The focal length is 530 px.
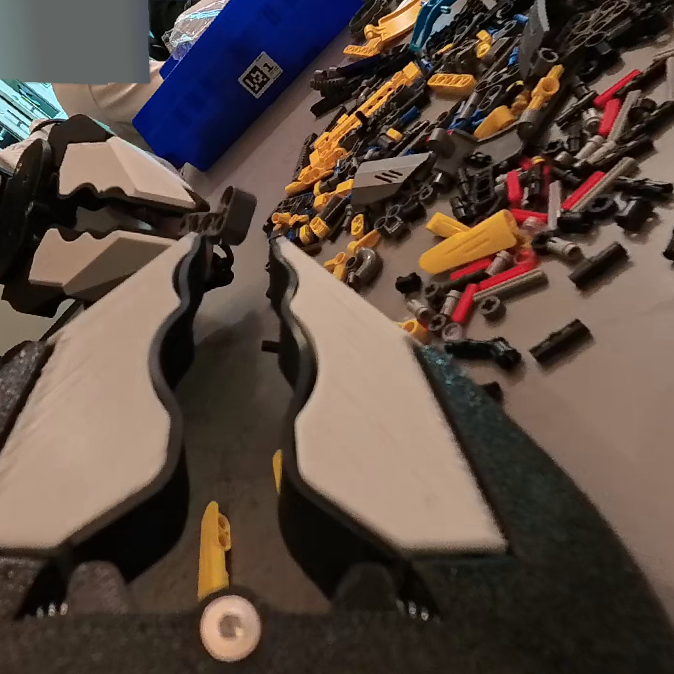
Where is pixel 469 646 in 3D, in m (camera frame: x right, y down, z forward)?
(0.012, 0.029, 0.057)

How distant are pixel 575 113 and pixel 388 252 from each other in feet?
0.295

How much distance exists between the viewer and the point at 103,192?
18.1cm

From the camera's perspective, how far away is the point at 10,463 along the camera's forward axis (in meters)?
0.067

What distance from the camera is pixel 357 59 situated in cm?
43.9

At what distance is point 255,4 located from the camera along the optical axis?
480mm

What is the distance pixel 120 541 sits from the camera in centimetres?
6.5

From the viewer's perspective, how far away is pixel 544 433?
0.520ft

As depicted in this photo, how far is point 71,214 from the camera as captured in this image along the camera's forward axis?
0.748 feet

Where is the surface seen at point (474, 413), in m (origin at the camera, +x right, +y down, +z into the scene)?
(0.020, 0.011, 0.088)

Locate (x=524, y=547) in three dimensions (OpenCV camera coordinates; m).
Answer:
(0.021, 0.025, 0.071)

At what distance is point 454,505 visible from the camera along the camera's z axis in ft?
0.243

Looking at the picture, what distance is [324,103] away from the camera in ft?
1.349
